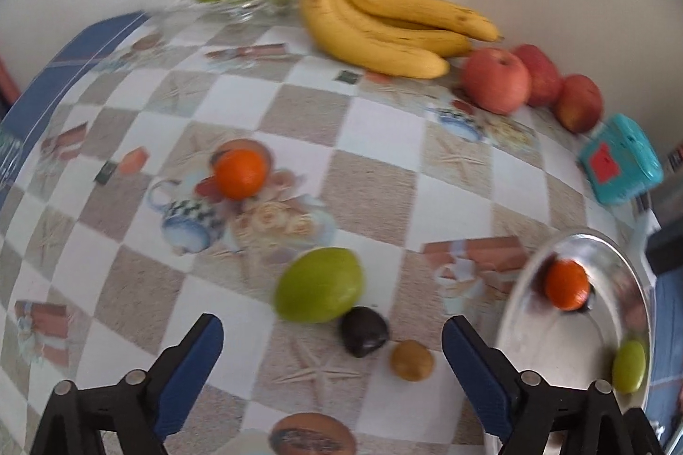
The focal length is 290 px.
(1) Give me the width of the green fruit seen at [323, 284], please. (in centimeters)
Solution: 4.6 cm.
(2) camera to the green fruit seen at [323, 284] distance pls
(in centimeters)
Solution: 14.8 cm.
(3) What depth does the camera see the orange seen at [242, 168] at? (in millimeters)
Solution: 176 mm.
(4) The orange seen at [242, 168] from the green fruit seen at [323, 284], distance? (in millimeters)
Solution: 90 mm.
